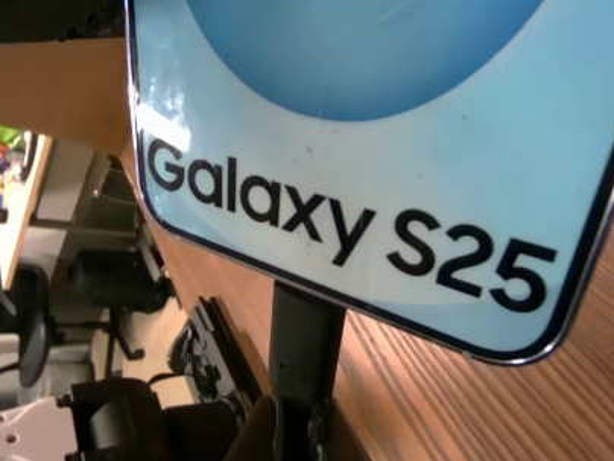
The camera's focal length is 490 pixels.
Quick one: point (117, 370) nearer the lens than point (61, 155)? no
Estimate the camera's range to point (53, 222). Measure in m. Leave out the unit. 2.27
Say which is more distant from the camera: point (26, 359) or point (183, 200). point (26, 359)
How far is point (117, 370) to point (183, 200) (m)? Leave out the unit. 2.89
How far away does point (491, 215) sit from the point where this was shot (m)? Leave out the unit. 0.05
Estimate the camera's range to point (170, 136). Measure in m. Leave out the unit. 0.08
